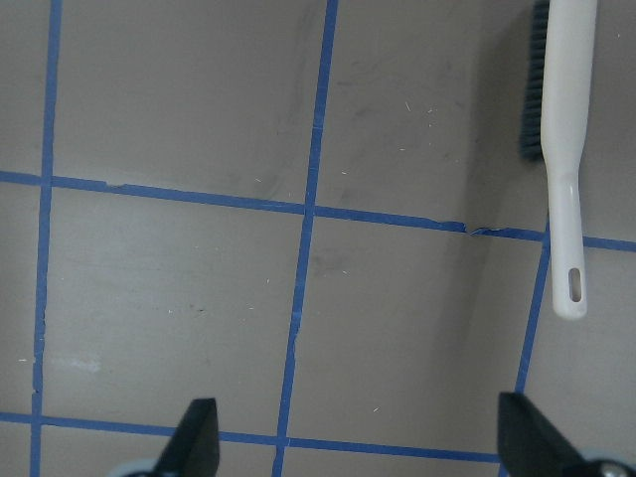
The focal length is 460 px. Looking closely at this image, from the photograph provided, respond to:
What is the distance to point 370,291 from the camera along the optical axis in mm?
454

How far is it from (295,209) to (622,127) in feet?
1.057

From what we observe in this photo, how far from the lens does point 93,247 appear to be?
43.6 centimetres

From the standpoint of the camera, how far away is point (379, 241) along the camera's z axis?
0.446 metres

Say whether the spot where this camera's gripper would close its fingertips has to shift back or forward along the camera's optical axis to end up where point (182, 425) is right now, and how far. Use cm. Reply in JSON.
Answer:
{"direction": "back", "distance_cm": 3.4}

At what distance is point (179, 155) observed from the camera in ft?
1.398

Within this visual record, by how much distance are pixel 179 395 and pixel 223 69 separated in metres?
0.318

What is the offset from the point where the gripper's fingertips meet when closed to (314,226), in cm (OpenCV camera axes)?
(-1.7, -7.1, 28.1)

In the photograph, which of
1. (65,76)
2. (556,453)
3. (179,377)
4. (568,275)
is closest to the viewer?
(556,453)

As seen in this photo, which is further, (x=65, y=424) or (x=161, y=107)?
(x=65, y=424)

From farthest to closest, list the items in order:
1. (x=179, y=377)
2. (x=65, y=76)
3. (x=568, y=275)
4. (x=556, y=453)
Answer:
(x=179, y=377), (x=65, y=76), (x=568, y=275), (x=556, y=453)

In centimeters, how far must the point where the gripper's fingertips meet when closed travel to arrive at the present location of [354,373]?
31.6

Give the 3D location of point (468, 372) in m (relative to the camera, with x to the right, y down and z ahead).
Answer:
(0.152, 0.135, 0.471)

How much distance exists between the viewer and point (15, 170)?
1.386 feet

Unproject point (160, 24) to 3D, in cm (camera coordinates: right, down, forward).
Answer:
(-14.1, -19.2, 40.8)

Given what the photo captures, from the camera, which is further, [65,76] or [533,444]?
[65,76]

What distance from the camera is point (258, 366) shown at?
18.13 inches

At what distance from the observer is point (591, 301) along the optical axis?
0.465 meters

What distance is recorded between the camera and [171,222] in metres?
0.435

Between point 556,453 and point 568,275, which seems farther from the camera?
point 568,275

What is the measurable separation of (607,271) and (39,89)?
568 mm

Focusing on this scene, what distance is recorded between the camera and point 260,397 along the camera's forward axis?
18.33 inches

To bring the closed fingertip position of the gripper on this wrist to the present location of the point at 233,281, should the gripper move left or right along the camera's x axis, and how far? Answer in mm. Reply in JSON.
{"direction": "left", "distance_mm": 96}

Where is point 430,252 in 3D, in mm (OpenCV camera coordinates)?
(109, 12, 450)

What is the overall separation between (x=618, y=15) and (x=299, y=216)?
0.349 m

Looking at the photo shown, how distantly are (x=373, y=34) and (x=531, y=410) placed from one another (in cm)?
37.1

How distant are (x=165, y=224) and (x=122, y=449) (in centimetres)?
23.7
